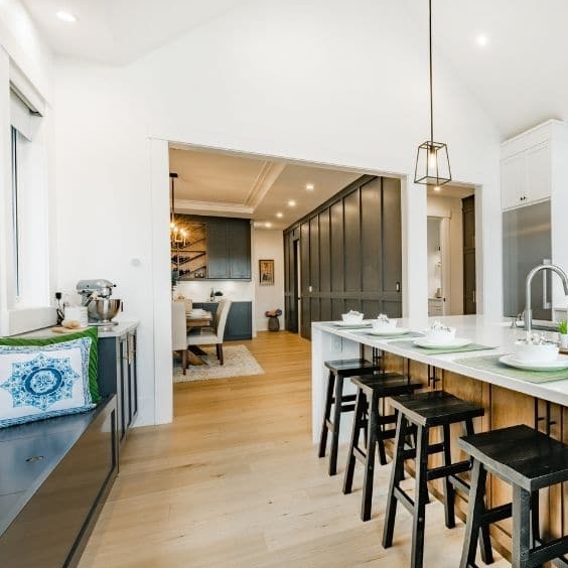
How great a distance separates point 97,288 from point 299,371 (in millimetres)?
2886

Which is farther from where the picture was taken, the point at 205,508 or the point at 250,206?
the point at 250,206

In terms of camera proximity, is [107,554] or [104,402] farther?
[104,402]

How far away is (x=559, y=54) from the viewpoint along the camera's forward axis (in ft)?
10.9

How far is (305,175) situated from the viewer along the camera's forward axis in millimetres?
5060

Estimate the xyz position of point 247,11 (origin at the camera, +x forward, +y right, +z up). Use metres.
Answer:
(3.36, -0.33, 2.47)

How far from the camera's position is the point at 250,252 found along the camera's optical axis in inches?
319

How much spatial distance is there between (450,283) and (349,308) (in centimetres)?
181

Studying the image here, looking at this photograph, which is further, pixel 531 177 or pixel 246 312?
pixel 246 312

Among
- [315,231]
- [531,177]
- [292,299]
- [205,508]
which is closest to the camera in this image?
[205,508]

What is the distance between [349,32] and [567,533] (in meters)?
4.24

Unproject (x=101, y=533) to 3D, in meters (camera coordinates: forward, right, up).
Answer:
(1.69, -0.85, -1.16)

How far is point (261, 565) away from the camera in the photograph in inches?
57.4

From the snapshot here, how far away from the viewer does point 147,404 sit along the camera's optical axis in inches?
120

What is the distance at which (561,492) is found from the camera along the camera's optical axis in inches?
49.1

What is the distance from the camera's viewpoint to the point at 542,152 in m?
3.82

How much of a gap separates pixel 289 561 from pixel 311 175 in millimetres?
4479

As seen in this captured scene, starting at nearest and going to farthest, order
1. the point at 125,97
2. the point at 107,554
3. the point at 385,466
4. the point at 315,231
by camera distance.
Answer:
the point at 107,554
the point at 385,466
the point at 125,97
the point at 315,231

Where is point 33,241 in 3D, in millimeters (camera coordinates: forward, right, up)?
(2753, -1851, 315)

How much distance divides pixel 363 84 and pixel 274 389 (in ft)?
11.0

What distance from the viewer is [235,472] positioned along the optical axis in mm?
2205

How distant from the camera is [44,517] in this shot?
1185 mm

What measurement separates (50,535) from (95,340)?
103 cm
